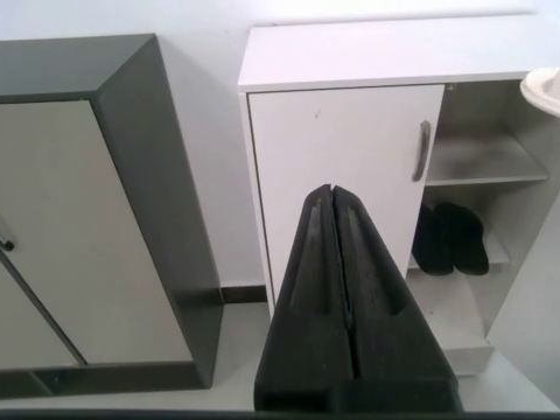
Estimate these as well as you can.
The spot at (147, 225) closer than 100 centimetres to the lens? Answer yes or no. yes
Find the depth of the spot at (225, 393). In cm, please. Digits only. 94.7
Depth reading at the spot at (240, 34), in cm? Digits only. 68.9
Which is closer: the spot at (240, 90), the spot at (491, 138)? spot at (240, 90)
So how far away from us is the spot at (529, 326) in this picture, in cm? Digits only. 70.3
